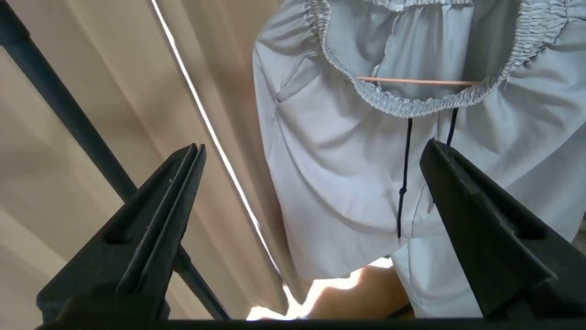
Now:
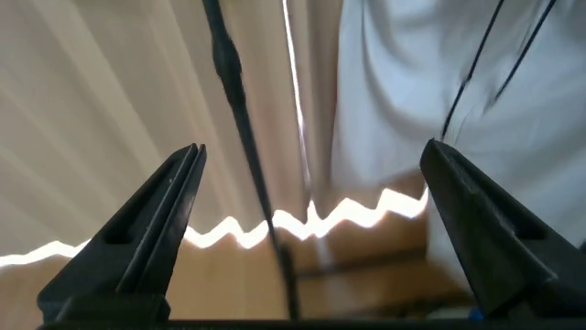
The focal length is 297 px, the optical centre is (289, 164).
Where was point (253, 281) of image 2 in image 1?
out of view
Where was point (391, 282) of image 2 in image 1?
out of view
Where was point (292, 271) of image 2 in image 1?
out of view
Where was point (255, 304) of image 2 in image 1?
out of view
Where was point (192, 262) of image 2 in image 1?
out of view
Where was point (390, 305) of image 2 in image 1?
out of view
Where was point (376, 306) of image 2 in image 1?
out of view
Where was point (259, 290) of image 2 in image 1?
out of view
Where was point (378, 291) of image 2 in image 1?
out of view
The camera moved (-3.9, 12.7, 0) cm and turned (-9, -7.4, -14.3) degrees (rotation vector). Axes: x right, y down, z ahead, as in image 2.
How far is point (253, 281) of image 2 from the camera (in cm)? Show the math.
In image 1: out of view, so can't triangulate
Depth by eye: about 97.0 cm
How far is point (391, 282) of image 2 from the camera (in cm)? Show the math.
In image 1: out of view, so can't triangulate
Depth by eye: about 91.8 cm
